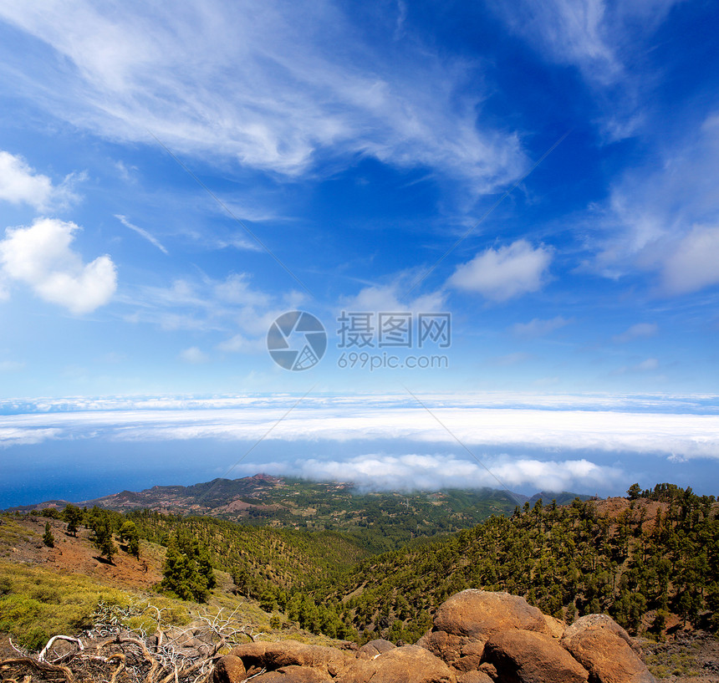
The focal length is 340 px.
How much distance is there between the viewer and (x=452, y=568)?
7219cm

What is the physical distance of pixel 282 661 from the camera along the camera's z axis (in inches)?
337

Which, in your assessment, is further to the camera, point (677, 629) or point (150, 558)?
point (150, 558)

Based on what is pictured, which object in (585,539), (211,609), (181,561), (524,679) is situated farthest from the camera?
(585,539)

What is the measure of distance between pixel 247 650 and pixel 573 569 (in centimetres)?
6365

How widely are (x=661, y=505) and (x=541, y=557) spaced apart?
1115 inches

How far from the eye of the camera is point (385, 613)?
233 ft

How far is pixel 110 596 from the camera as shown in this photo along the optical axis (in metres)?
18.1

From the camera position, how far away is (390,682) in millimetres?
7246

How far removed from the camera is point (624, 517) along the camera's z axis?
63.3 metres

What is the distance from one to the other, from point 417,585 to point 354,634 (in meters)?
16.8

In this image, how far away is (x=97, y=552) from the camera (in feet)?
145

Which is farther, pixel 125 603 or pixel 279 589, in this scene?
pixel 279 589

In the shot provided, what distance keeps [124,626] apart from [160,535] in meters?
83.0

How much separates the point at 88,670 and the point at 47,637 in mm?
8135

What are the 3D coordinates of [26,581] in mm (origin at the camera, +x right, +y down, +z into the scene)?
(-19228, 13848, 19406)

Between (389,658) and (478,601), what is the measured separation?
11.2 ft

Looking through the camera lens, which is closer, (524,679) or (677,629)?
(524,679)

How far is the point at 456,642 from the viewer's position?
8.98 metres

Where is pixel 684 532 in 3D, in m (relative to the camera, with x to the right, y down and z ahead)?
(52.76, 31.10, 54.62)

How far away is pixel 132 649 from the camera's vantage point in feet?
29.1

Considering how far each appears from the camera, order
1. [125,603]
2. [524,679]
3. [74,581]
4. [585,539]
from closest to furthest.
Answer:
1. [524,679]
2. [125,603]
3. [74,581]
4. [585,539]

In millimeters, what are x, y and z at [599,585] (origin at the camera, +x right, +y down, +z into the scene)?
(34981, 35529, 48938)
